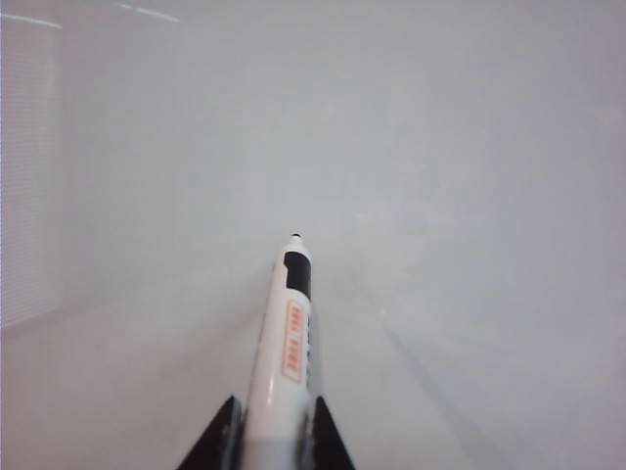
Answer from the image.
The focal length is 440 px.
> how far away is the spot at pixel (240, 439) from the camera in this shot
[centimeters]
8.4 cm
